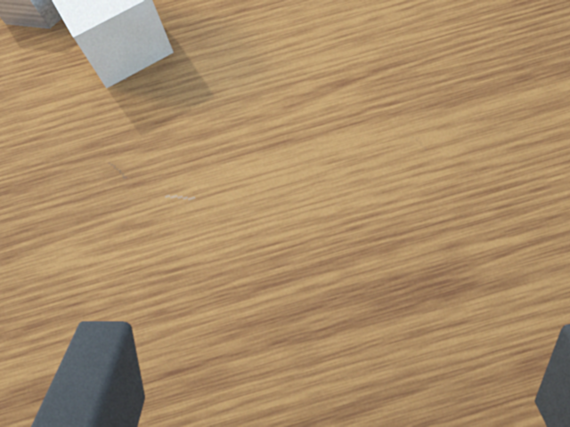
Comparing how far point 451,406 and point 223,173 are from the camera, the nearer is point 451,406.
The distance between the lens and the cube seen at 116,35 is 17.0 cm.
Of the two, point 281,418 and point 389,163, the farther is point 389,163.
The camera depth at point 163,279 is 16.0 cm.
Relative to the camera, point 91,288 sits at a depth of 16.0 cm.
The distance between the camera and point 556,257 comes out to 15.4 cm.
